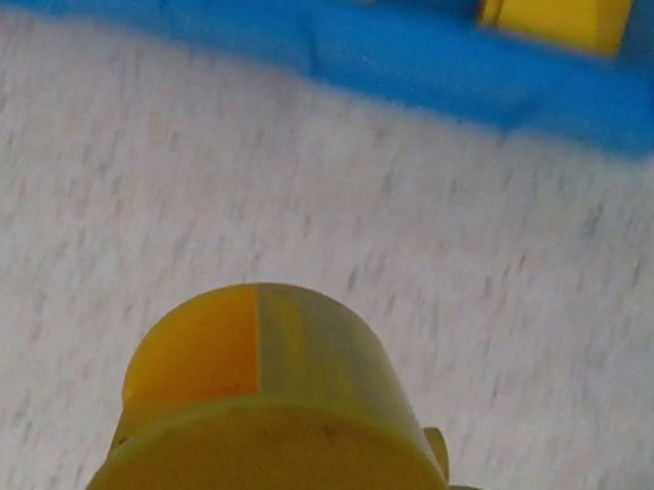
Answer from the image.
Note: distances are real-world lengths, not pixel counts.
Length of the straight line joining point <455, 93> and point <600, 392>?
0.12 metres.

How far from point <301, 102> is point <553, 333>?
0.12 metres.

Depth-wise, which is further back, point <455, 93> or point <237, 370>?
Point <455, 93>.

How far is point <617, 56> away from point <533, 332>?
0.09 metres.

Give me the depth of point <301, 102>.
0.24 metres.

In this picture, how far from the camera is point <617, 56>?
0.22 metres.

